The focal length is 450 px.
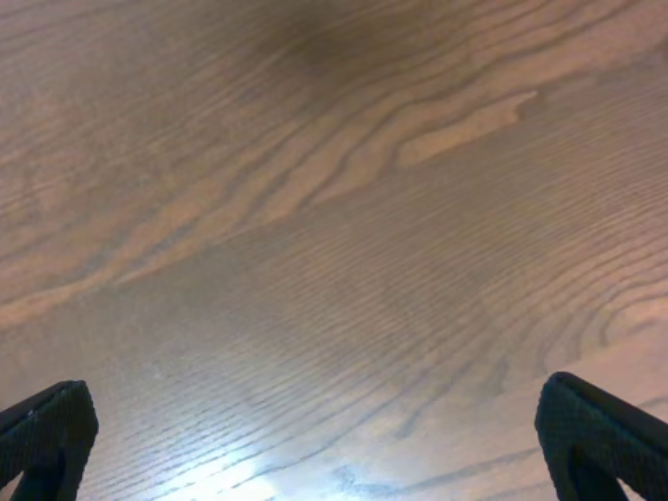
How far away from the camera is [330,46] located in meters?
0.339

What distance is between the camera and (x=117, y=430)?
1.022ft

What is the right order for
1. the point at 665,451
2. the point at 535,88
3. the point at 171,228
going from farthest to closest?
the point at 535,88 → the point at 171,228 → the point at 665,451

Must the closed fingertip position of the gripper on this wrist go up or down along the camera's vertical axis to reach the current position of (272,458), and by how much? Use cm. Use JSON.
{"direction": "down", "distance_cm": 11.3}

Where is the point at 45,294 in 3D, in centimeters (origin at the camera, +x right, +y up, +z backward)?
(-20.7, -3.1, -31.3)

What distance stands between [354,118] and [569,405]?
0.930 ft

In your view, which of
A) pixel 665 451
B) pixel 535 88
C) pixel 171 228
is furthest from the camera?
pixel 535 88

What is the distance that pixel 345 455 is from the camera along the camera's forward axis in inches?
12.70

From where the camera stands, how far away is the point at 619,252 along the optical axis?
0.346m

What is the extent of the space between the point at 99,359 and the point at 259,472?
5.48 inches

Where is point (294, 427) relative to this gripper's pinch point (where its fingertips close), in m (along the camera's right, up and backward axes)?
(-0.024, -0.092, -0.226)

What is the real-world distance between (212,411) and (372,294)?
141 mm

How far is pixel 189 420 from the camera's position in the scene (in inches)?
12.42

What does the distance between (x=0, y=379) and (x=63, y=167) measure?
0.515 ft

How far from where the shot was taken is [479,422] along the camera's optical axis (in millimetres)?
331

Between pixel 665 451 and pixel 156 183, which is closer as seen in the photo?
pixel 665 451

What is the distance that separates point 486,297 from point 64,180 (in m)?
0.320

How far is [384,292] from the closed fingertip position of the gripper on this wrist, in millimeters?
240

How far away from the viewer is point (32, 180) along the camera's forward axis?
31.6 cm

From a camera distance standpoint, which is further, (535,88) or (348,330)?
(535,88)

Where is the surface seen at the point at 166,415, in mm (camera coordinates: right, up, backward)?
(-119, -117, -314)

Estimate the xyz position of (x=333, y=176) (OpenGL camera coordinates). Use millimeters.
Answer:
(-1, 55, -333)

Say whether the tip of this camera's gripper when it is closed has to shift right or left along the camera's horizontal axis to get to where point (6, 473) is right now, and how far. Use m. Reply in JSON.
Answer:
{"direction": "left", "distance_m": 0.048}

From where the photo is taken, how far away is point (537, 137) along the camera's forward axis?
0.347 metres

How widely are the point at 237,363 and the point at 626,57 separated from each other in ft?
1.235

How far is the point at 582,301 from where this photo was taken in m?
0.342
